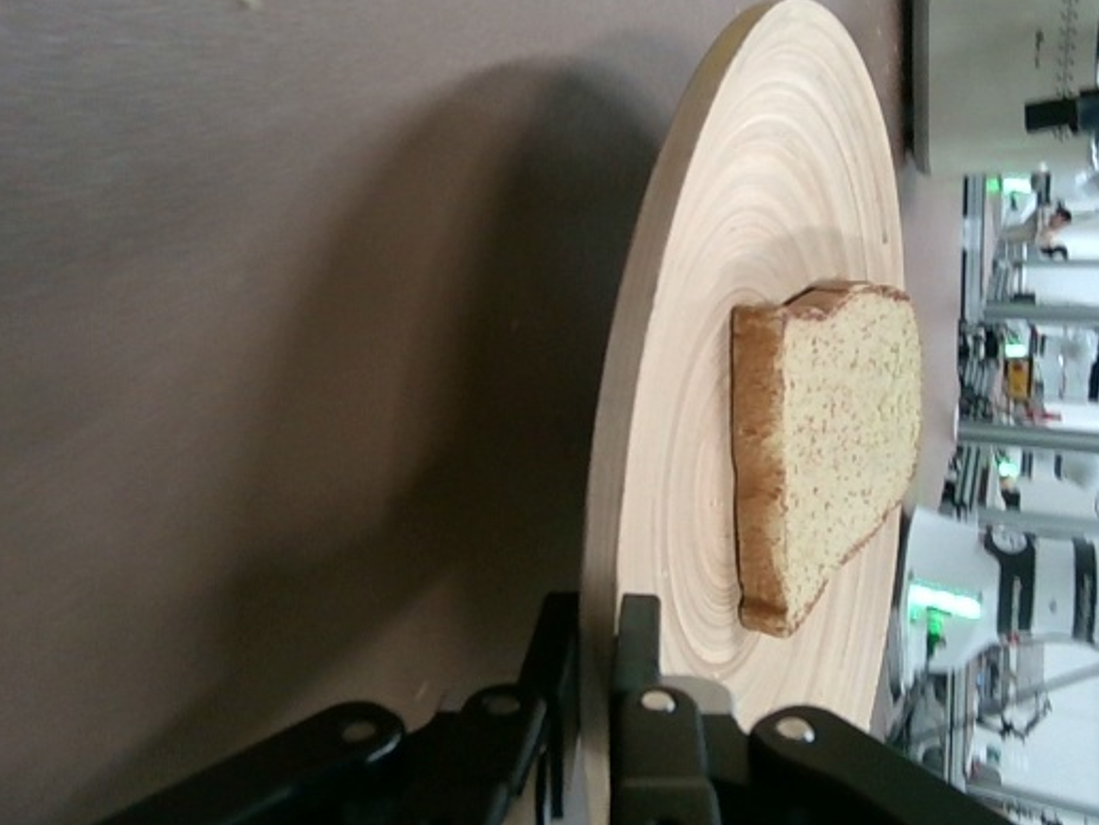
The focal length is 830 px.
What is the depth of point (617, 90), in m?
0.273
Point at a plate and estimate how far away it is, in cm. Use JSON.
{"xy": [751, 268], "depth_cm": 24.0}
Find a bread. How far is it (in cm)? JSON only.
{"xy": [825, 449], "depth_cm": 25.8}
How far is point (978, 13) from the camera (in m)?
0.745
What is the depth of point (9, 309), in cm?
11.5
